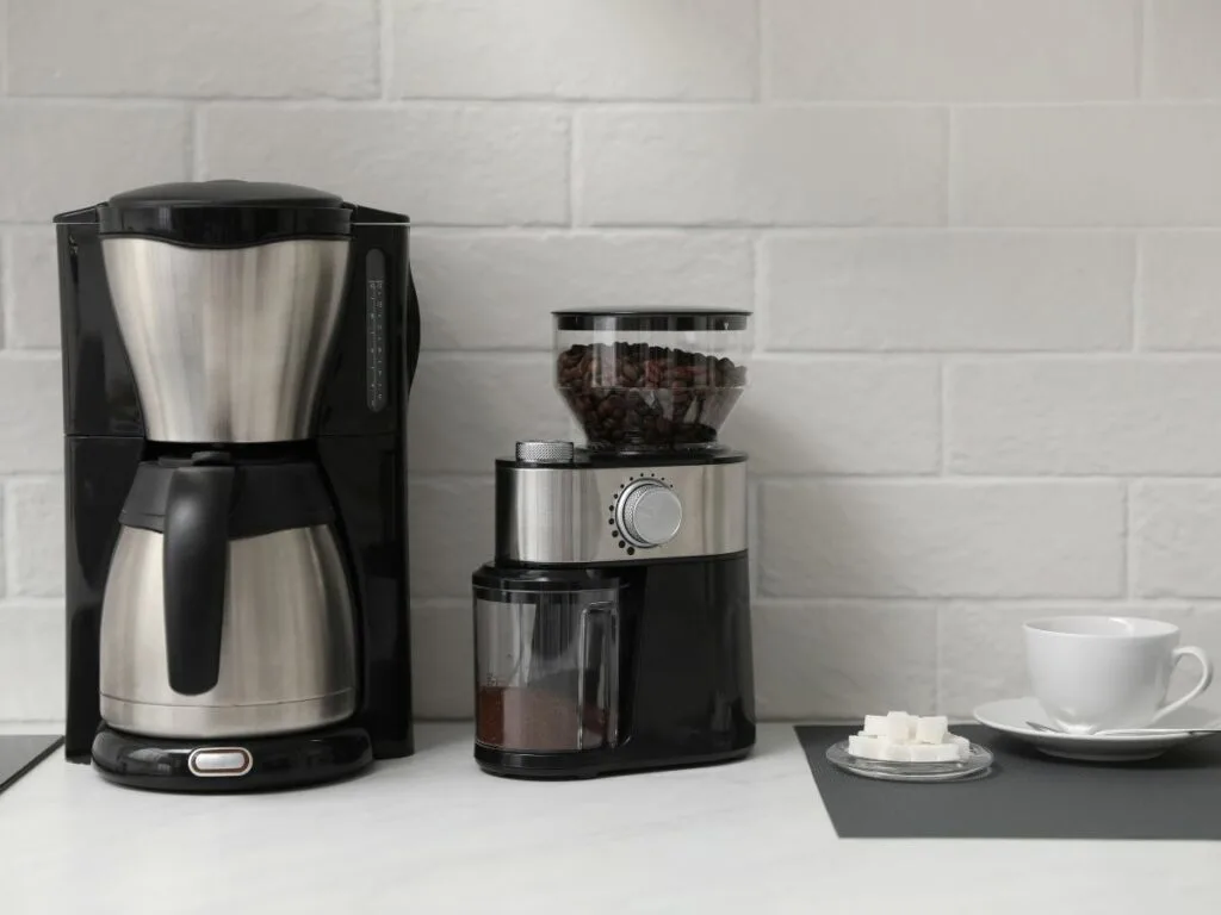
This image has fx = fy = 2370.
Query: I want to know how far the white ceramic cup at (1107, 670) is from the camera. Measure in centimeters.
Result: 141.4 centimeters
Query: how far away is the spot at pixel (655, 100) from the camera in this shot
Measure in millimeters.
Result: 1579 millimeters
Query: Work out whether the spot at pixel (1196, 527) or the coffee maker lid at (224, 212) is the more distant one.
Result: the spot at pixel (1196, 527)
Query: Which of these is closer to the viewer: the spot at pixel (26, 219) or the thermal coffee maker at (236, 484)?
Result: the thermal coffee maker at (236, 484)
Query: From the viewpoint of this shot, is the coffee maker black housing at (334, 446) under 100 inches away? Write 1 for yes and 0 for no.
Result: 1
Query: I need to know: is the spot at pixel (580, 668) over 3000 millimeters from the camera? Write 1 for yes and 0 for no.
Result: 0
